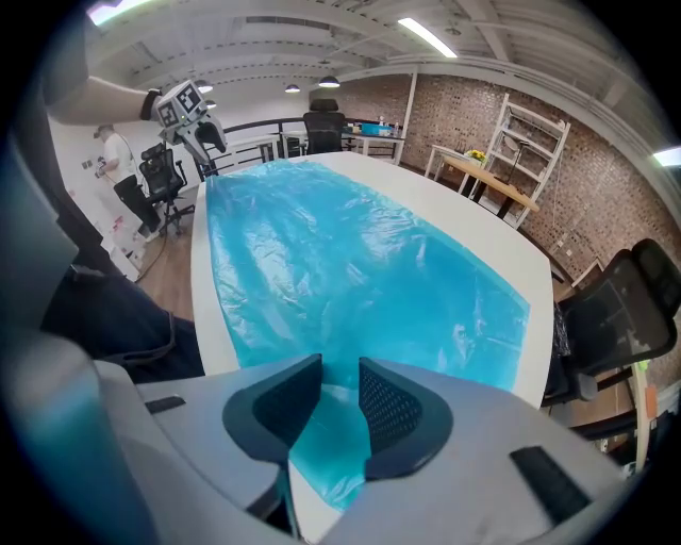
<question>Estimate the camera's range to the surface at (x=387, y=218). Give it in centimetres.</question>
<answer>approximately 23.3 centimetres</answer>
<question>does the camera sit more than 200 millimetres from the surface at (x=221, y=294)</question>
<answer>nope</answer>
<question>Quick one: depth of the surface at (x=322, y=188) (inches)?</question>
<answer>approximately 11.6 inches</answer>
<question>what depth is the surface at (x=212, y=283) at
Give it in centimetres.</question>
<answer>approximately 14.7 centimetres</answer>
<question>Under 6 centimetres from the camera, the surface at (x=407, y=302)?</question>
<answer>nope</answer>
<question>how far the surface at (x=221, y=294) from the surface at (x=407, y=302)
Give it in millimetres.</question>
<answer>approximately 182 millimetres</answer>
